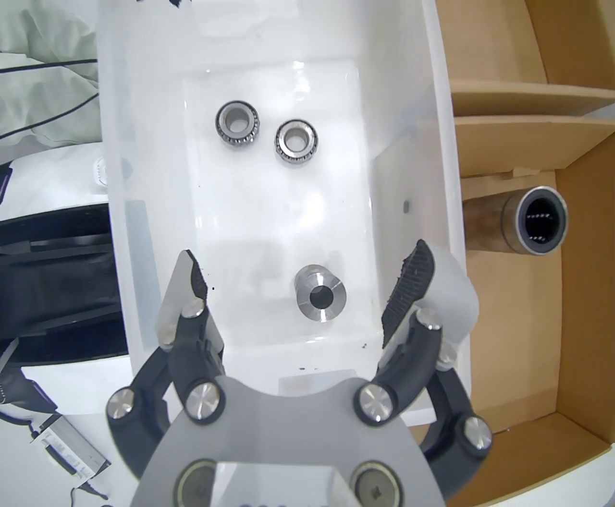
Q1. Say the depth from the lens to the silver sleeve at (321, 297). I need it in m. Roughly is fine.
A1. Roughly 0.17 m.

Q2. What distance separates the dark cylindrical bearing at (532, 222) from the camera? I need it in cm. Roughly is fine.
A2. Close to 17 cm.

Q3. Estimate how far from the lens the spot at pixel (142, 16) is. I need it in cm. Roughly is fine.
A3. Close to 14 cm.

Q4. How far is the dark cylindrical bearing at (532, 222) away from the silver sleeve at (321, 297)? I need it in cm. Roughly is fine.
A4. I'd say 18 cm.

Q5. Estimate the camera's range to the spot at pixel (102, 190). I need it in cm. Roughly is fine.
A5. The camera is 42 cm from the spot at pixel (102, 190).

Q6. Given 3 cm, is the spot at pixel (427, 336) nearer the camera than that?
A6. nope

